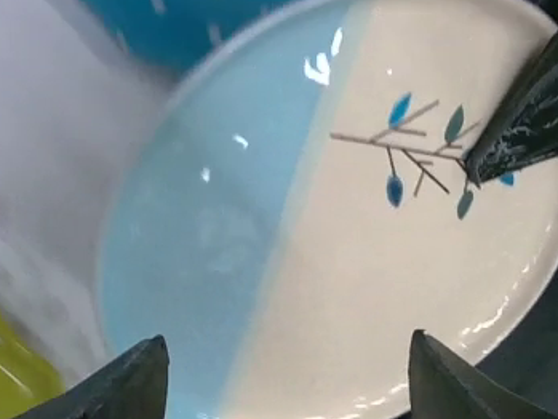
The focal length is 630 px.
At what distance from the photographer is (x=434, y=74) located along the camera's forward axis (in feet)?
0.701

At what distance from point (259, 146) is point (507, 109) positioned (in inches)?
3.65

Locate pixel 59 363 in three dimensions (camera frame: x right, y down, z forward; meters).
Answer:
(-0.111, 0.078, 0.314)

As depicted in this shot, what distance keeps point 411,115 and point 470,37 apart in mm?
31

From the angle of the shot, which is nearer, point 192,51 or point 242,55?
point 242,55

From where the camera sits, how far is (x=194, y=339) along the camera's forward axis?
211mm

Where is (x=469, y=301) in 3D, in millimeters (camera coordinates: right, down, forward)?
(85, 41, 277)

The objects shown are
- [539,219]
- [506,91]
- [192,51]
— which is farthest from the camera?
[192,51]

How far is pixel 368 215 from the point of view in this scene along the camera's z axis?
0.759 feet

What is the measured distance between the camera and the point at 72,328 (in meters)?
0.319

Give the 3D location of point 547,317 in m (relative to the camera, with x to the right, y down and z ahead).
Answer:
(0.193, 0.077, 0.438)

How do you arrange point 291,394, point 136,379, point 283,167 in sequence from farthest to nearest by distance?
point 291,394 > point 283,167 > point 136,379

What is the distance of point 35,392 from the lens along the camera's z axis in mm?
295

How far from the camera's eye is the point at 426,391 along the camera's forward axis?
0.127m

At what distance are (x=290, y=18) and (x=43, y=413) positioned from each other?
0.435 feet

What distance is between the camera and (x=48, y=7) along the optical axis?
34.0 cm

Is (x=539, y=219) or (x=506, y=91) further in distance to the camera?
(x=539, y=219)

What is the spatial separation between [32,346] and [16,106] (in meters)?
0.122

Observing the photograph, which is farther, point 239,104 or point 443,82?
point 443,82

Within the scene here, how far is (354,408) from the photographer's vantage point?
10.92 inches

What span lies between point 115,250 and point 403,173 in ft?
0.351

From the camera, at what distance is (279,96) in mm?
195
